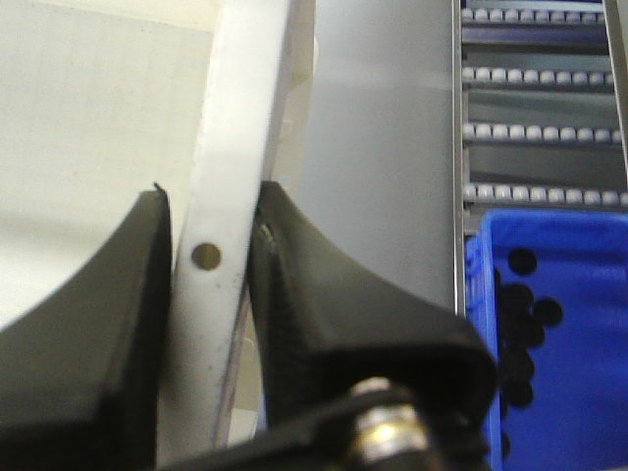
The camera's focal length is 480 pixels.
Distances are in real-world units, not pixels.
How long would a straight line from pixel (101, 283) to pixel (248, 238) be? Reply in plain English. In the real scene, pixel (101, 283) and pixel (248, 238) are separated by 3.4 cm, point to point.
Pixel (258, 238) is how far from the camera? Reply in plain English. Seen from the camera, pixel (258, 238) lies at a depth of 9.8 cm.
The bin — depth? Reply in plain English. The depth of the bin is 10.5 cm.
